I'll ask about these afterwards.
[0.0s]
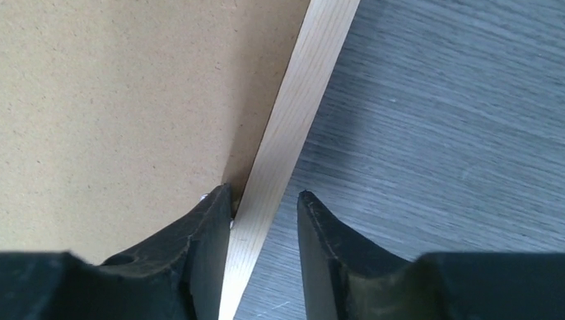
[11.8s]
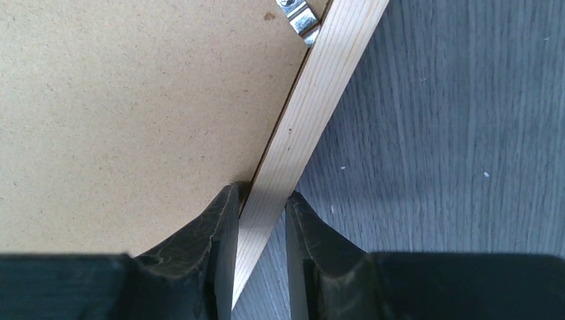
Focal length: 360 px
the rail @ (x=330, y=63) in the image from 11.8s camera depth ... 115 millimetres.
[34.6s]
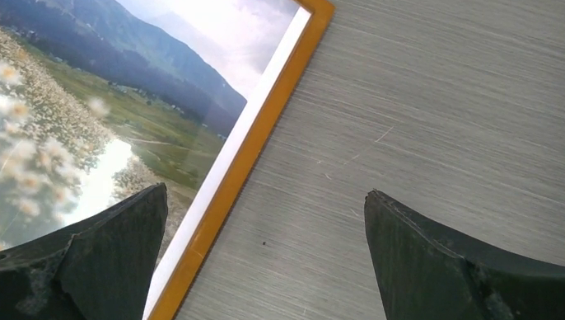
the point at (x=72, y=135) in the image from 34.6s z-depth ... 327 millimetres.
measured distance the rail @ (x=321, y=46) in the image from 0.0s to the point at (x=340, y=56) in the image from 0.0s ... 20 millimetres.
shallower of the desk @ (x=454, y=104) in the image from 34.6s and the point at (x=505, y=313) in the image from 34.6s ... The point at (x=505, y=313) in the image from 34.6s.
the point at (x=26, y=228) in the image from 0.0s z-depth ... 163 millimetres.
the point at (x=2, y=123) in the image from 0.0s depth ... 143 millimetres.
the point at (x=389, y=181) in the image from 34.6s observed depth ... 394 millimetres.
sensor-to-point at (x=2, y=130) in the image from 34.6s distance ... 309 millimetres.
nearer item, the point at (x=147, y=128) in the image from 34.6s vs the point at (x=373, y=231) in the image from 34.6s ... The point at (x=373, y=231) in the image from 34.6s.
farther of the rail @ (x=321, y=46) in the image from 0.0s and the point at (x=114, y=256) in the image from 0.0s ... The rail @ (x=321, y=46) in the image from 0.0s.
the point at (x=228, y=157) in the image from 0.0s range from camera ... 145 millimetres.
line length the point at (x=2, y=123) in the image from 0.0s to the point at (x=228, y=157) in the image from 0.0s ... 96 millimetres.
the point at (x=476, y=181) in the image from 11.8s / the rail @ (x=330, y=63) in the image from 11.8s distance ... 82 millimetres.
